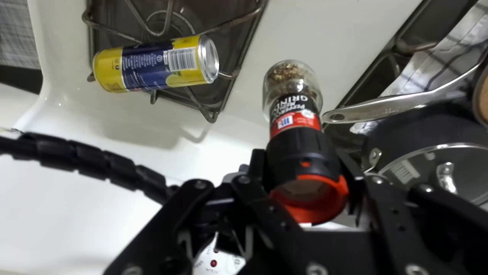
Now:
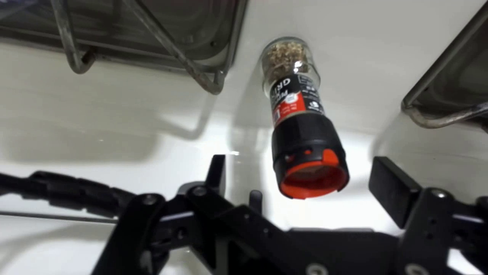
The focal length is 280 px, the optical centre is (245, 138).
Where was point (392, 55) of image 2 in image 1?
hidden
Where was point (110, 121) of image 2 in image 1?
[155, 126]
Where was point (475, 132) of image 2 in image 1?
hidden
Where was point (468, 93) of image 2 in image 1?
[344, 142]
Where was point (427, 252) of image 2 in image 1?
on the gripper
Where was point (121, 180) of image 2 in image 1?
[151, 160]
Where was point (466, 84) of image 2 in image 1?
[342, 137]
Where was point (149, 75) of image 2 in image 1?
[181, 107]
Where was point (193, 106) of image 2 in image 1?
[199, 126]
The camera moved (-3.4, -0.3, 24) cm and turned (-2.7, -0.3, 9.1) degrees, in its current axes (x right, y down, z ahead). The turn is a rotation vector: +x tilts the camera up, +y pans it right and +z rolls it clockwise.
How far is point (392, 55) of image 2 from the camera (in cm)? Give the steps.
Same point in image 1: hidden, so can't triangulate
Estimated depth ≈ 23.5 cm
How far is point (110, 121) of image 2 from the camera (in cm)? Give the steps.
Same point in image 1: (155, 126)
Lens distortion: small
Corrected for the turn = (155, 126) rotated by (2.7, 0.3, -9.1) degrees = (155, 127)
Disparity in x = 155 − 110 = 45 px
Pixels from centre = 155 − 245 = -90 px
Depth = (focal length × move right − pixels from centre × move ahead) ÷ disparity = (280 × (-3.4) − (-90) × 24) ÷ 45 = (-952 − (-2160)) ÷ 45 = 1208 ÷ 45 = 26.8 cm
